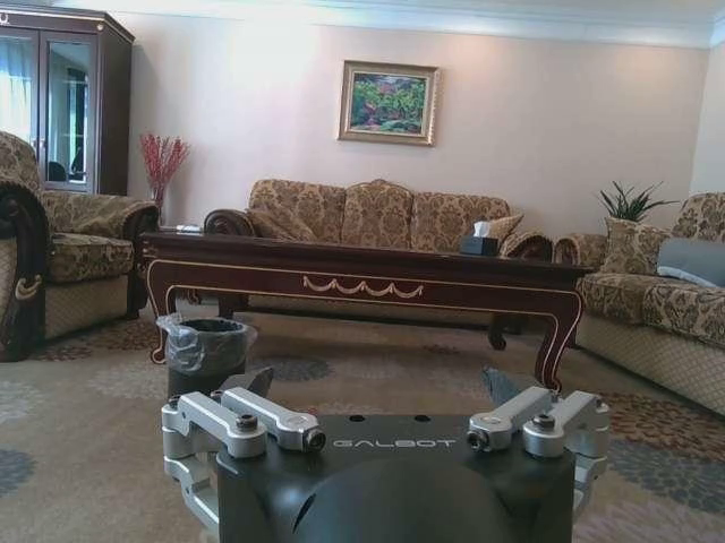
**Question:** Say which is nearer to the lens: the bin at pixel [205, 350] or the spot at [239, 256].
(1) the spot at [239, 256] (2) the bin at pixel [205, 350]
**Answer:** (2)

**Question:** how far away is the table at pixel [363, 284] from the camera in this shot
(1) 7.10 m (2) 1.69 m (3) 0.82 m (4) 3.46 m
**Answer:** (2)

**Question:** Please give distance of the table at pixel [363, 284] from the bin at pixel [205, 350].
(1) 2.51 m (2) 0.68 m (3) 1.63 m (4) 1.05 m
**Answer:** (2)

**Question:** How far from the camera would you say the spot at [692, 111] is?
(1) 3.62 m (2) 2.13 m
**Answer:** (1)

**Question:** Find the distance between the spot at [358, 155] and the spot at [689, 248].
(1) 3.75 m (2) 2.44 m (3) 5.75 m
**Answer:** (2)

**Question:** Tell me which of the spot at [358, 155] and the spot at [155, 298] sits nearer to the lens.
(1) the spot at [155, 298] (2) the spot at [358, 155]
**Answer:** (1)

